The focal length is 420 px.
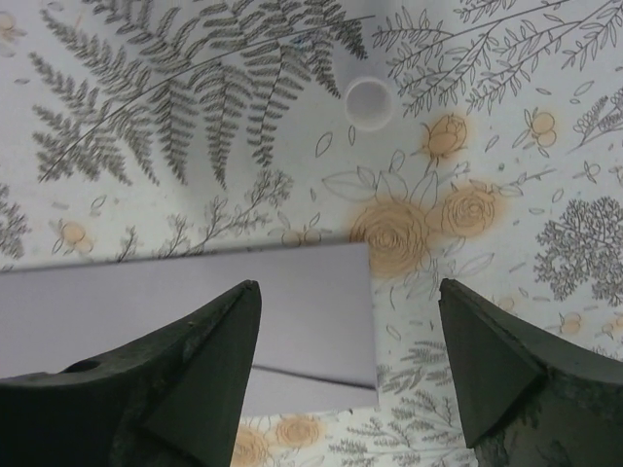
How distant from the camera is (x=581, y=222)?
200mm

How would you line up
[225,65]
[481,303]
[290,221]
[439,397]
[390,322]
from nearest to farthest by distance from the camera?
[481,303], [225,65], [290,221], [390,322], [439,397]

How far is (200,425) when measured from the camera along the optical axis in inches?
3.76

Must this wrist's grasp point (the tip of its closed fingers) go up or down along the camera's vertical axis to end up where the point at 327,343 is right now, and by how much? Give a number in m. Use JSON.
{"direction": "down", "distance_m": 0.040}

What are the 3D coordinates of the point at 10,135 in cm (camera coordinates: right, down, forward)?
(-13.1, -4.3, 19.5)

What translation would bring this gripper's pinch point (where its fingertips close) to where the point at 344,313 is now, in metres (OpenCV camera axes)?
(0.004, 0.022, 0.073)

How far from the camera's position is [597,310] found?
0.723ft

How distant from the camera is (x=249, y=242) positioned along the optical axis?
0.212m

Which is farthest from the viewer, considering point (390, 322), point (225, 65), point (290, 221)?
point (390, 322)

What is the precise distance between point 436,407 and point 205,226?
0.573 feet

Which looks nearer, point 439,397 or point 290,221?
point 290,221

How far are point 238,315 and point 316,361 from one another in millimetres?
124

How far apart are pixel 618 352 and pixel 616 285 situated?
0.049m

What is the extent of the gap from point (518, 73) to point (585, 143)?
1.90 inches

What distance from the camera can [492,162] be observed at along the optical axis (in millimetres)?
190

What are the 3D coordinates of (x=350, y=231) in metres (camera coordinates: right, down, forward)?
(0.020, -0.001, 0.207)

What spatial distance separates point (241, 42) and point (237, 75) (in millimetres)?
13

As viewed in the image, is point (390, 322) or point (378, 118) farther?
point (390, 322)

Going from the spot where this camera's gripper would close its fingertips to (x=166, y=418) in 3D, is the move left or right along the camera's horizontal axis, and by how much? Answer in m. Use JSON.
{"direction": "left", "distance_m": 0.040}

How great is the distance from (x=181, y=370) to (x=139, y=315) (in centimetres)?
15.7

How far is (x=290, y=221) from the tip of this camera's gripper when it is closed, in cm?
6.8

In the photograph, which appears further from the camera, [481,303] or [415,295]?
[415,295]

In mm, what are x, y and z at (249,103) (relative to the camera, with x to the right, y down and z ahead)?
(-26, -56, 185)

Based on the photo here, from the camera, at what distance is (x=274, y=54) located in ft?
0.580

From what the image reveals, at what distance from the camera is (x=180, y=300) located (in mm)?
224

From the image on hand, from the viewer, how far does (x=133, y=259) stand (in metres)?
0.219

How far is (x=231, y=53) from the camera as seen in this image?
178 mm
